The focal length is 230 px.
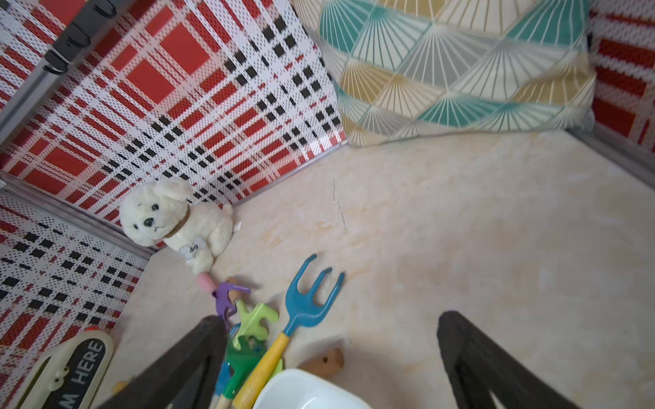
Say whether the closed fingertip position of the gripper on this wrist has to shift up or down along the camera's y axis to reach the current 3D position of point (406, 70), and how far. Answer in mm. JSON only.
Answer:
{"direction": "up", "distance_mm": 222}

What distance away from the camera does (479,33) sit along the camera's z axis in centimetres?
25.6

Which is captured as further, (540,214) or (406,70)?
(406,70)

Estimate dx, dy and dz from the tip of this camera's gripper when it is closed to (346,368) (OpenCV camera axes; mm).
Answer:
(19, 142, 187)

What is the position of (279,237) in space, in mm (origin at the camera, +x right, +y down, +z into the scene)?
(-112, 75, 507)

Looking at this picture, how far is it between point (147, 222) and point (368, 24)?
530mm

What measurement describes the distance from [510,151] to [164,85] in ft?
2.301

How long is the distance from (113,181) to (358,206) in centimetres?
74.4

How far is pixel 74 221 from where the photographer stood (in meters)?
0.715

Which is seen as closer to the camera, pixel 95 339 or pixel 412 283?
pixel 412 283

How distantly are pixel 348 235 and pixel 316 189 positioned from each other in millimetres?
169

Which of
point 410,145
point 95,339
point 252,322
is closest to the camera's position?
point 252,322

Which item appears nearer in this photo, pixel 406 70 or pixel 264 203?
pixel 406 70

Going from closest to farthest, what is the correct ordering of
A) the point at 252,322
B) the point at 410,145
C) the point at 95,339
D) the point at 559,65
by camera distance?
the point at 559,65
the point at 252,322
the point at 410,145
the point at 95,339

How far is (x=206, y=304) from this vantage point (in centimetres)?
50.0

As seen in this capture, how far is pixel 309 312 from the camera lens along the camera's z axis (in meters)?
0.331

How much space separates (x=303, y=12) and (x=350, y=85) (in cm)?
13.0

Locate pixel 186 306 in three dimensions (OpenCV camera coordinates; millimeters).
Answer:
(-333, 229, 532)

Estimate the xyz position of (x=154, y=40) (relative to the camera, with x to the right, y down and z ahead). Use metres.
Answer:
(-0.359, -0.307, 0.468)

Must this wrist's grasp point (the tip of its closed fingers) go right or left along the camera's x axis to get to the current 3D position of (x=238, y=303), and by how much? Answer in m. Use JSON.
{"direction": "left", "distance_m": 0.166}

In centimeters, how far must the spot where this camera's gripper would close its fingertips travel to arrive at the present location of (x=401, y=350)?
21.7

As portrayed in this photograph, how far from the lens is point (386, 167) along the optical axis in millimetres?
462

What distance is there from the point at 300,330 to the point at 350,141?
0.392 m

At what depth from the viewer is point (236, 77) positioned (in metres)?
0.533

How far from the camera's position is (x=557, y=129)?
32.2cm

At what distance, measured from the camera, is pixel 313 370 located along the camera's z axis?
274 millimetres

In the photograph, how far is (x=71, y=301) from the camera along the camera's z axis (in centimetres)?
66.5
